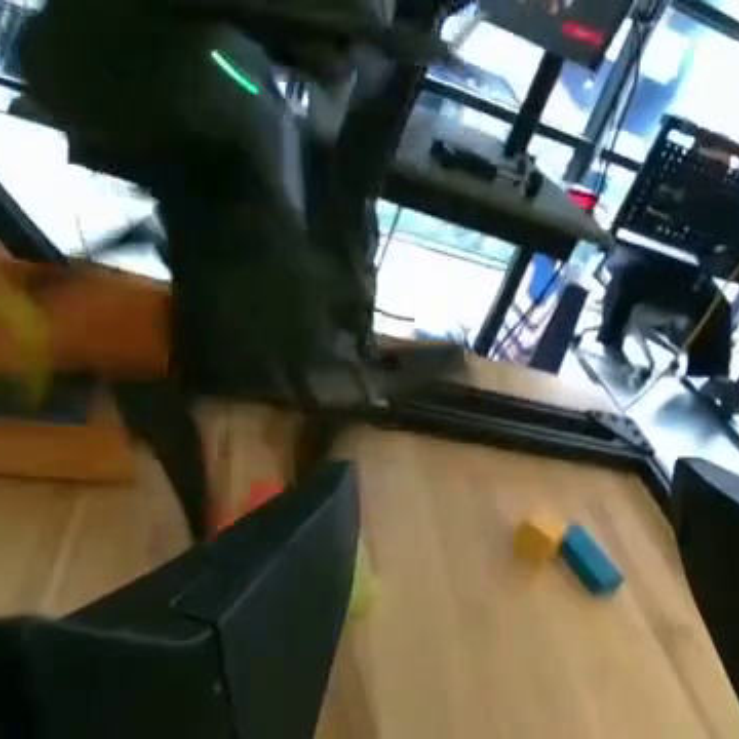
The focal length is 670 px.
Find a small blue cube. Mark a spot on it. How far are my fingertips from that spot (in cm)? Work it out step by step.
Where the fingertips would meet: at (528, 485), depth ~ 10.9 cm
Small blue cube: at (586, 557), depth ~ 52.0 cm
Forward = object depth - fingertip depth = 52.0 - 10.9 = 41.1 cm
Right of the fingertips ~ 8.5 cm
Down from the fingertips ~ 12.6 cm
Distance = sqrt(forward**2 + right**2 + down**2) = sqrt(41.1**2 + 8.5**2 + 12.6**2) = 43.8 cm
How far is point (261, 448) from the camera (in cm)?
49.1
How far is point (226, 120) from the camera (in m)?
0.218
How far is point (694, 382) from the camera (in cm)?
368.8
